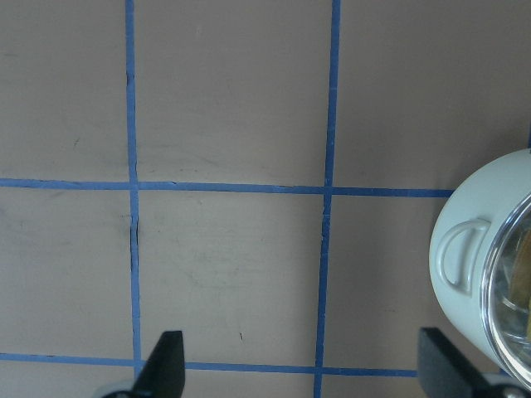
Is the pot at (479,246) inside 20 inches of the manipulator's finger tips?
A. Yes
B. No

A

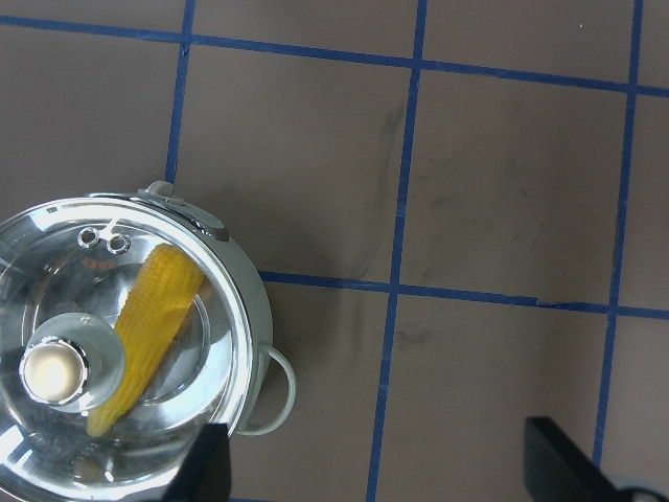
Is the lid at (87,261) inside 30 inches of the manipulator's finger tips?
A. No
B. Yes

B

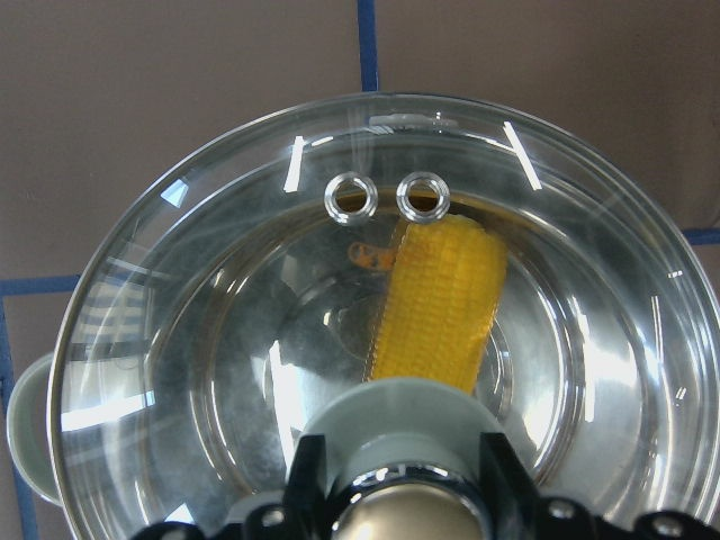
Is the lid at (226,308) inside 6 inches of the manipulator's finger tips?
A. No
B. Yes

B

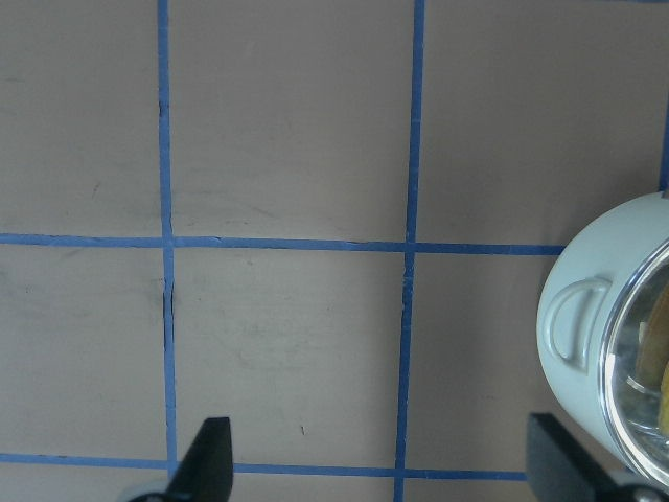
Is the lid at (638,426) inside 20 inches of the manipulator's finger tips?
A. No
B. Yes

B

